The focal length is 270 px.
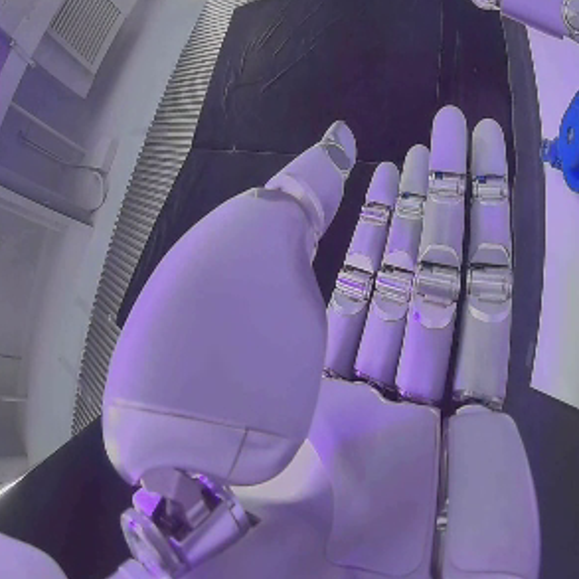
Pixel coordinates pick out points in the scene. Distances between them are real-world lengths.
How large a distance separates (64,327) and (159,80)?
158.7cm

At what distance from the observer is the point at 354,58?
777 millimetres

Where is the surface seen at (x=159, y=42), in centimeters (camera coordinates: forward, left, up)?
(153.6, 102.3, 144.4)

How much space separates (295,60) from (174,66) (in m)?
1.055

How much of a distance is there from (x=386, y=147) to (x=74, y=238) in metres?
2.038

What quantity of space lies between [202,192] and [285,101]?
459 millimetres

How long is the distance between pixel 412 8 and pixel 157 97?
1572mm

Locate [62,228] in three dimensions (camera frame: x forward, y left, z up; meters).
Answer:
(1.550, 1.659, 0.272)

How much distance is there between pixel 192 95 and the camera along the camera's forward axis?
1.279m

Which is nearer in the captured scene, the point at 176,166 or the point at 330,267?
the point at 330,267

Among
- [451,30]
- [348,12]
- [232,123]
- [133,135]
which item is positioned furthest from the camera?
[133,135]

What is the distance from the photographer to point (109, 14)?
1369 mm

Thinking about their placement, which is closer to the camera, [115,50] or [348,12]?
[348,12]

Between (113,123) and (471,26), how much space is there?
212.8cm

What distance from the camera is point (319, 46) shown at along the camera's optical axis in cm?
85.8

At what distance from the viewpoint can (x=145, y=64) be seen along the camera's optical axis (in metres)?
1.542

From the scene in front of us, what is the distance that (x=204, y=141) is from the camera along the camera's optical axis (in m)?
1.118

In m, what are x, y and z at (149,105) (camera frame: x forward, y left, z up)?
(1.486, 0.963, 0.945)

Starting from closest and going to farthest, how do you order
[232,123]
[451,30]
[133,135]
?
[451,30], [232,123], [133,135]

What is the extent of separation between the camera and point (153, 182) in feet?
4.451

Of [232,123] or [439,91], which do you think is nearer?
[439,91]

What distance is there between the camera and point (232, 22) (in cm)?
114.4

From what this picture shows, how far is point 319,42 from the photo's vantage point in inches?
33.90
